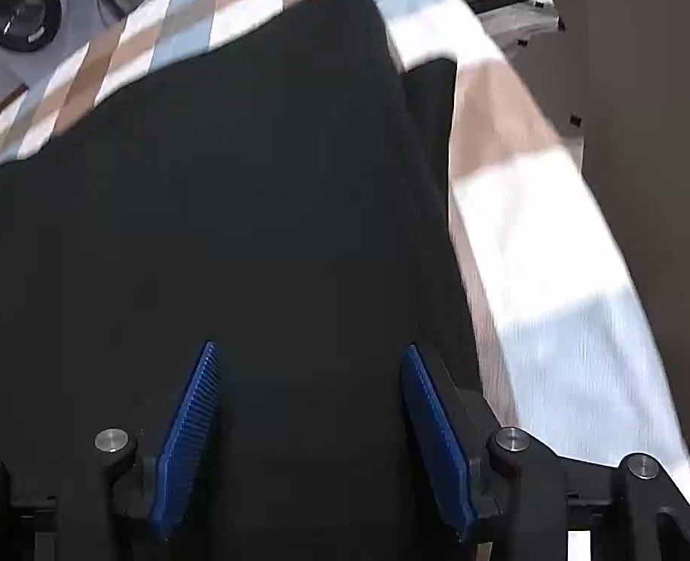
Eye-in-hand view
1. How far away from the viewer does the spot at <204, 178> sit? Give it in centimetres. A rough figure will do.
22cm
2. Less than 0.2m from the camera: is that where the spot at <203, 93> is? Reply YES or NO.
NO
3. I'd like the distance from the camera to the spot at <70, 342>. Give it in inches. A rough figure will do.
8in
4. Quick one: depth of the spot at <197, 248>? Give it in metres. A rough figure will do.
0.20m
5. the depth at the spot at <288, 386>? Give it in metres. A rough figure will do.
0.15m
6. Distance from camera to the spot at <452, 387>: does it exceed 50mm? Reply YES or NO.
YES
